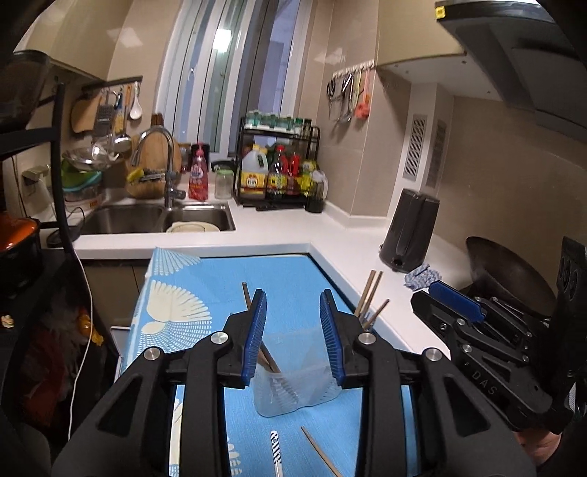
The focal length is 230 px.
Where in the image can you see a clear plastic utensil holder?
[295, 381]

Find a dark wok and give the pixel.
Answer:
(509, 275)

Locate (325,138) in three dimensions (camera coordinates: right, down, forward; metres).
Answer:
(0.163, -0.516, 1.069)

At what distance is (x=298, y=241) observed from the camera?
0.76m

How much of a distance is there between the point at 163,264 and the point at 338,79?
1.10 meters

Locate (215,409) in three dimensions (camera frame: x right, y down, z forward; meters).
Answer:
(-0.022, 0.047, 0.047)

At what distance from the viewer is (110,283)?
561 mm

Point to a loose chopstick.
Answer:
(320, 452)

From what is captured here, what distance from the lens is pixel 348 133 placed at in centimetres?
89.7

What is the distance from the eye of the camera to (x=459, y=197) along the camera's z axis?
0.77m

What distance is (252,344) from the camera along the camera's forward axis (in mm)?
79

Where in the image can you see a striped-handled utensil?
(276,451)

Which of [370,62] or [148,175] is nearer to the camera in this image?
[370,62]

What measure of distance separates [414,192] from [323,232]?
39.0 centimetres

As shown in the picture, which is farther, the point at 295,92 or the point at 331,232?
the point at 295,92

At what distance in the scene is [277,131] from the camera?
100.3cm

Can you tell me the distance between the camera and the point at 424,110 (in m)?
0.72

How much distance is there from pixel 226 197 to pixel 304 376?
101.9 centimetres

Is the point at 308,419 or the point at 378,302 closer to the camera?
the point at 308,419

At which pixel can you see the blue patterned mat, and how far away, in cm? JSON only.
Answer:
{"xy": [205, 293], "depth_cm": 51.0}

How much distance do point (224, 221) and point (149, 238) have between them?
37.1cm

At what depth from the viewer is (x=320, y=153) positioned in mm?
1120
